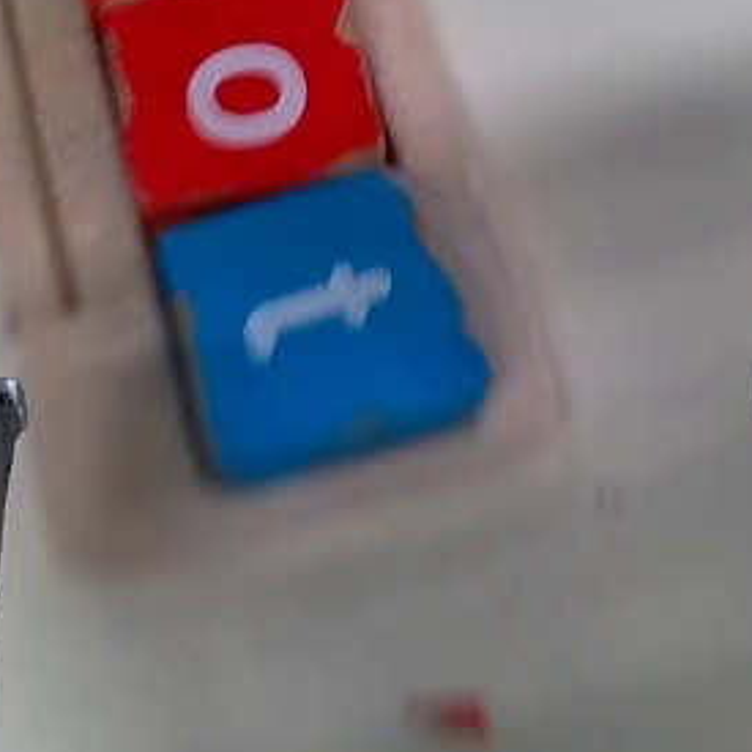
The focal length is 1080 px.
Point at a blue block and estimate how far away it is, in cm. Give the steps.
Position in the image: (324, 332)
Edge pixels: (191, 363), (451, 285)
Size in pixels = √((451 − 191)² + (363 − 285)²) = 271 px
Real size ≈ 3.0 cm
Depth = focal length × real size ÷ size in pixels = 1080 × 3.0 ÷ 271 = 12.0 cm
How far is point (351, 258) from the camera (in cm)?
12.2
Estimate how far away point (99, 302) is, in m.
0.125
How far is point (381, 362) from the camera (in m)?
0.118
